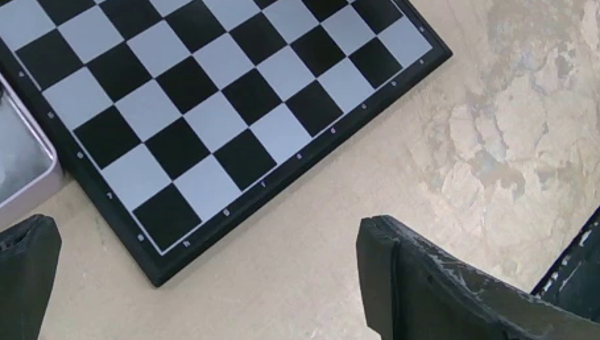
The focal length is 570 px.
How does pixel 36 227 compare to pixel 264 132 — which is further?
pixel 264 132

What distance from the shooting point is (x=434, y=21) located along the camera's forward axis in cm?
46.7

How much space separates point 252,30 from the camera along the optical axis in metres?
0.395

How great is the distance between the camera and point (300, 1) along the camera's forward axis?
1.356 ft

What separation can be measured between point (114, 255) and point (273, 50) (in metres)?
0.175

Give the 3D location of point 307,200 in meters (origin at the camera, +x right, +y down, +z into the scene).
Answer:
(0.004, 0.021, 0.395)

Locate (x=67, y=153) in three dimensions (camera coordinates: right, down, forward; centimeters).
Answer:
(-14.4, -1.0, 33.7)

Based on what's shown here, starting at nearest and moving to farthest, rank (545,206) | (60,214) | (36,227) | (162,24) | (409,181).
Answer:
(36,227)
(60,214)
(162,24)
(409,181)
(545,206)

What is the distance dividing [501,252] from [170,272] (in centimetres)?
24.2

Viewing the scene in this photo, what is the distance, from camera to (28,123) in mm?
337

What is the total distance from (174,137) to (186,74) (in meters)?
0.045

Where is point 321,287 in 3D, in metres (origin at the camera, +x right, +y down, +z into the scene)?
(0.012, 0.077, 0.384)

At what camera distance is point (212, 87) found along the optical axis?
1.233ft

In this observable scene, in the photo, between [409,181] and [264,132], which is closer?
[264,132]

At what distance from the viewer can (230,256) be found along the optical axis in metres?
0.369

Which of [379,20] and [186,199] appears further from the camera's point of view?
[379,20]

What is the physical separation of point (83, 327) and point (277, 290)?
0.122m

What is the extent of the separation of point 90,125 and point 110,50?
0.054 meters

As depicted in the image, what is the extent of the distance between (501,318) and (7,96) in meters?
0.344

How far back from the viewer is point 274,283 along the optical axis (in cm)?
37.4

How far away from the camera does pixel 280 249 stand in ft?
1.251

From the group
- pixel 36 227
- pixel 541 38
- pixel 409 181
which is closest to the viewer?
pixel 36 227

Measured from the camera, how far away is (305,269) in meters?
0.383
